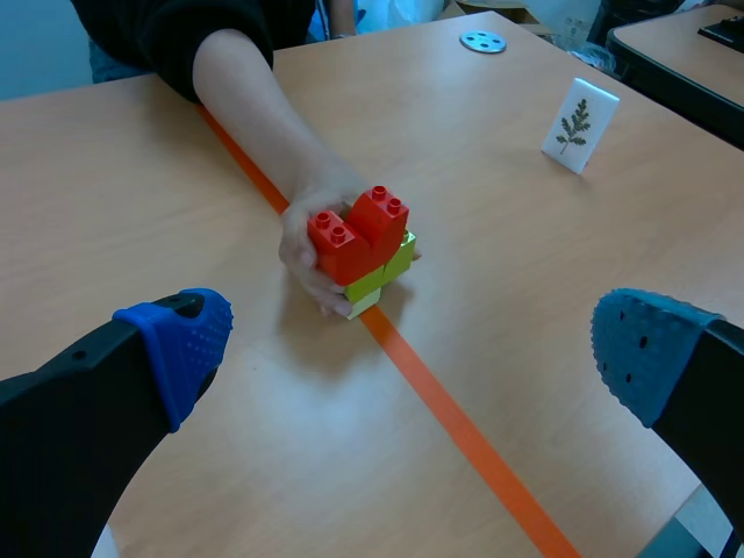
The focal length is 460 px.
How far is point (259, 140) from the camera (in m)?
0.42
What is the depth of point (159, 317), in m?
0.08
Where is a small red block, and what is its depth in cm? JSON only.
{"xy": [344, 252], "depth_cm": 30.3}
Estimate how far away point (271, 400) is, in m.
0.32
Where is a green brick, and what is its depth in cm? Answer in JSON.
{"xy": [399, 264], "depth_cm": 36.8}
